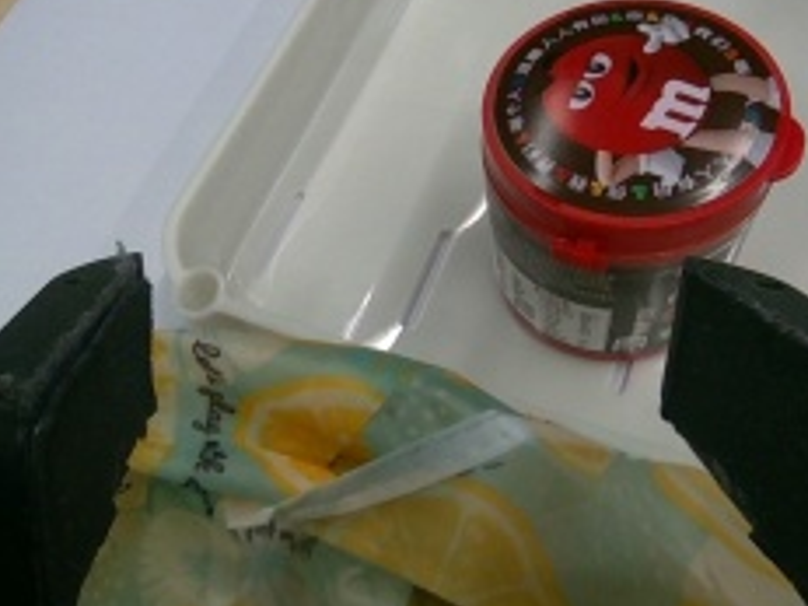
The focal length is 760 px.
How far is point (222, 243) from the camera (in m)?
0.258
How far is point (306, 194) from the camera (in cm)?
27.6
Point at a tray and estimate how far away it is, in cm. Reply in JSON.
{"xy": [355, 134], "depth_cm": 28.4}
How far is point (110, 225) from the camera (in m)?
0.298
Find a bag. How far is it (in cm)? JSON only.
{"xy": [390, 527], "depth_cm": 13.8}
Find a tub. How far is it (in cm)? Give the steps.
Pixel: (631, 166)
Opposite edges: (492, 73), (725, 247)
Size in the image = √((725 - 492)² + (247 - 73)²) = 291 px
True size ≈ 6.4 cm
Depth = focal length · true size / size in the image = 760 · 6.4 / 291 = 16.7 cm
